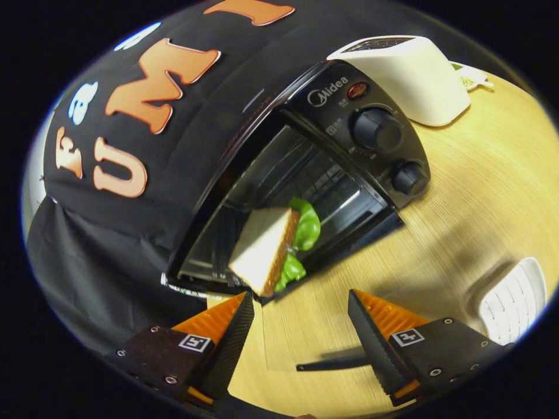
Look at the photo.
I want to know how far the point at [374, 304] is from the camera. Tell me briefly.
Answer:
Looks like 4.0 in.
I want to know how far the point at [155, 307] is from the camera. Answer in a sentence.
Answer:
The point at [155, 307] sits about 26.1 in away.
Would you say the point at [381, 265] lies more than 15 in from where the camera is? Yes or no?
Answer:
no
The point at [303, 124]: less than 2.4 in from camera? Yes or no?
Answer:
no
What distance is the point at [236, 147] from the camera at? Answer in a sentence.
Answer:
It's about 4.8 in away.
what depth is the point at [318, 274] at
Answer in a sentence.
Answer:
It's 10.1 in away.
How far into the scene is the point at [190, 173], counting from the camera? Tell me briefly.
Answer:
24.5 in from the camera.
